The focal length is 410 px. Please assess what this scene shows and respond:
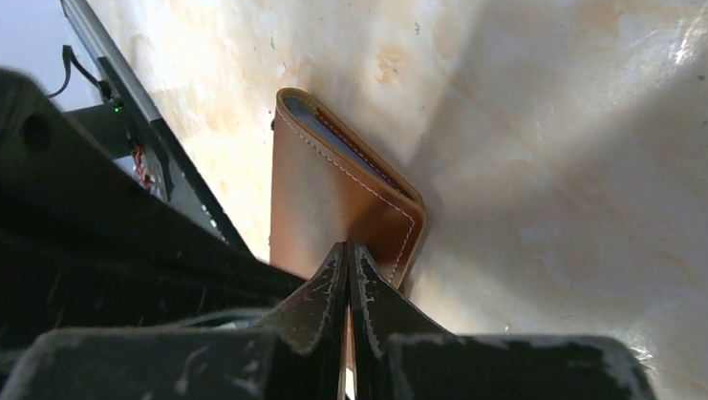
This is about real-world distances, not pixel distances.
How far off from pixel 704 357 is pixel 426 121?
3.27 inches

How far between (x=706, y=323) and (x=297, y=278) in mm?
120

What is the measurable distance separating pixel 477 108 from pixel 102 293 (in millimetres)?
99

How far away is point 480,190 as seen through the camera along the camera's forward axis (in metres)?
0.113

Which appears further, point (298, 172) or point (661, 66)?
point (298, 172)

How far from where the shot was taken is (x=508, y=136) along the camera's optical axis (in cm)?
10.0

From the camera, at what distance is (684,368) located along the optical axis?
0.086m

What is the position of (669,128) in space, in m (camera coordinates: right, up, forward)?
(0.057, 0.013, 0.073)

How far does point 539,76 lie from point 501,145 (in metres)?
0.020

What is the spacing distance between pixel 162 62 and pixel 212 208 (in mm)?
126

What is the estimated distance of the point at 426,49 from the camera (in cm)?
11.0

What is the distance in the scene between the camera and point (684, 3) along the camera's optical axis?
0.064 metres

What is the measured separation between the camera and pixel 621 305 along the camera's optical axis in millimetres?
92

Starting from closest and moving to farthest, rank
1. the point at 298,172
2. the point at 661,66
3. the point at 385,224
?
the point at 661,66 → the point at 385,224 → the point at 298,172

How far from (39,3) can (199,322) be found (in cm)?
72.1

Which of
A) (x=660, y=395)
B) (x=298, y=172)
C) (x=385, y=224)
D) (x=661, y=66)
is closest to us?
(x=661, y=66)

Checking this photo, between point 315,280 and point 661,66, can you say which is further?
point 315,280

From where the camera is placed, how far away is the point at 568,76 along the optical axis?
83 mm

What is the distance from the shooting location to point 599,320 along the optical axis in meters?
0.098

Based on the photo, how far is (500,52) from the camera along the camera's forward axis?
93mm

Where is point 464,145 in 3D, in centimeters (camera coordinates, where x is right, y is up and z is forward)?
(3.0, 1.5, 11.2)

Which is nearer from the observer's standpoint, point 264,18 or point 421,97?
point 421,97

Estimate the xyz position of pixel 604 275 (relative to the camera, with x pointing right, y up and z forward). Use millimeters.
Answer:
(57, -17, 93)
